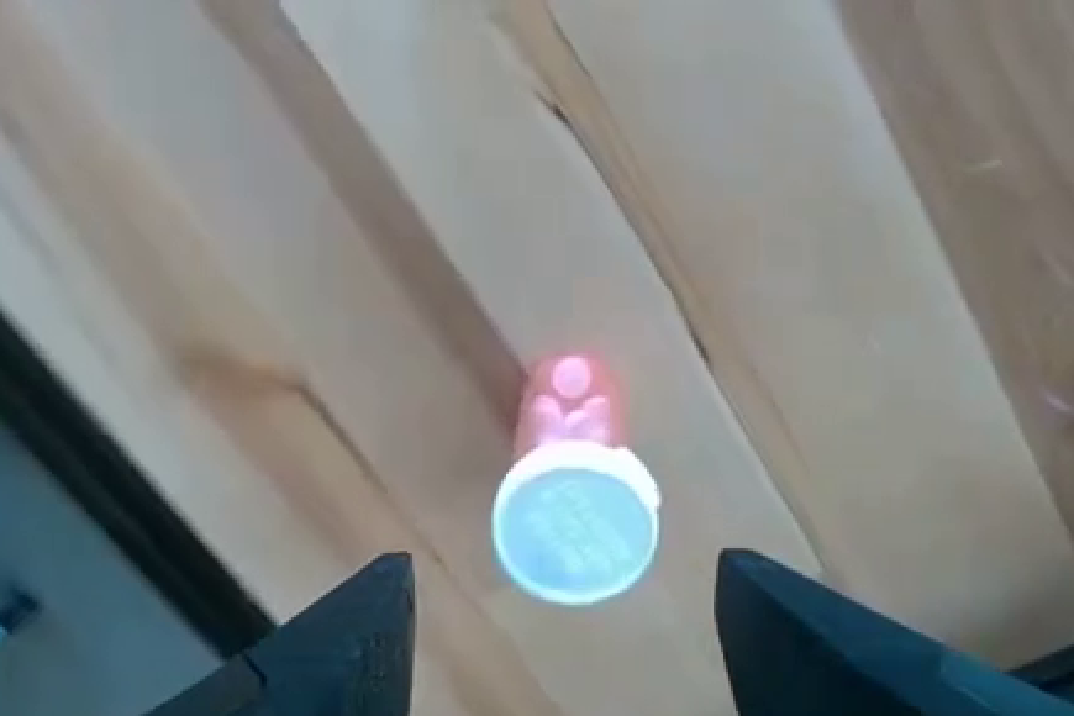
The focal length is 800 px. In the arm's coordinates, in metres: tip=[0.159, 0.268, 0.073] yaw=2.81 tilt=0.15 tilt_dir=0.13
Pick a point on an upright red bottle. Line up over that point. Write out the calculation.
Upright red bottle: pixel (574, 514)
Going straight down, the gripper lands at: (586, 501)
Offset right in the image ~ -0.002 m
Offset up in the image ~ -0.003 m
Image right, in the arm's axes = (cos(yaw), sin(yaw)) = (cos(2.81), sin(2.81)) = (-0.946, 0.326)
Image up, in the arm's axes = (-sin(yaw), cos(yaw)) = (-0.326, -0.946)
Move = offset right * image right + offset up * image up = -0.002 * (-0.946, 0.326) + (-0.003) * (-0.326, -0.946) = (0.003, 0.002) m
Goal = tip + move = (0.159, 0.268) + (0.003, 0.002) = (0.162, 0.270) m
Length of the move = sqrt(0.003**2 + 0.002**2) = 0.004 m
Already lined up (within 0.02 m)? 0.004 < 0.02, so yes
